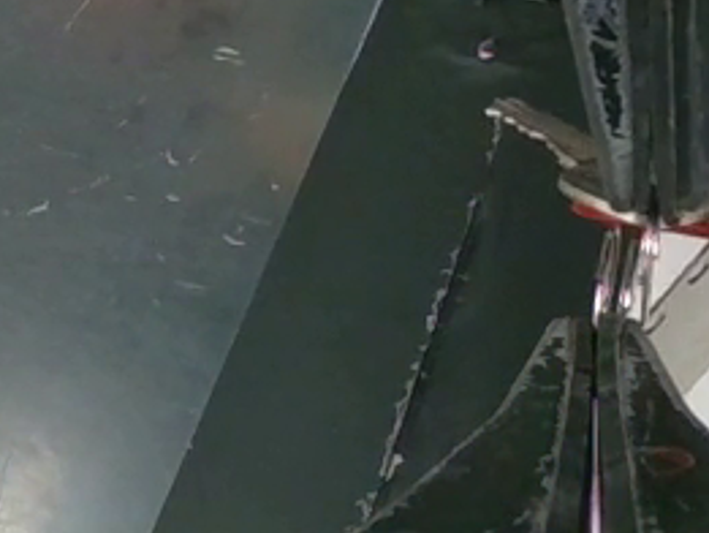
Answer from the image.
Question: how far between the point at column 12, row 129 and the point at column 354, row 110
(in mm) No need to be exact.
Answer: 133 mm

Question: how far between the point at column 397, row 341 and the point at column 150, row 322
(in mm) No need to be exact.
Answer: 89 mm

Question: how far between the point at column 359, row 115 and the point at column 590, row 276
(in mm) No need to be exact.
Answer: 110 mm

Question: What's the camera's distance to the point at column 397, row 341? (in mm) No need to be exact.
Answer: 400 mm

